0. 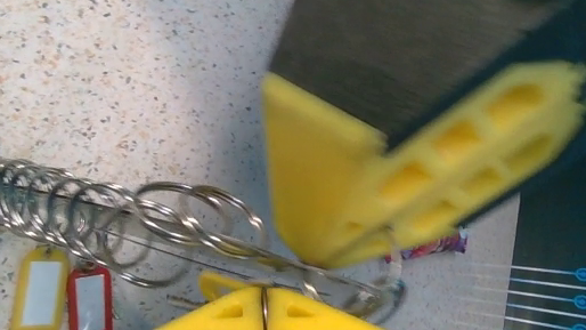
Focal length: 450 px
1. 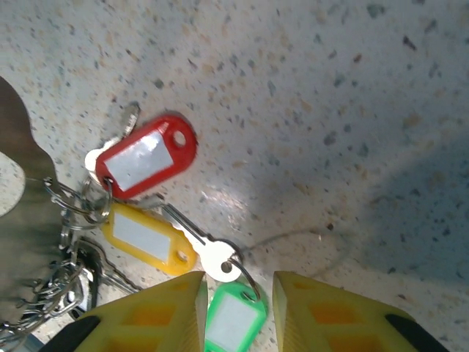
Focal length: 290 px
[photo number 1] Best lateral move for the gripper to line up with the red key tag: left.
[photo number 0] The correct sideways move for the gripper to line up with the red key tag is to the left.
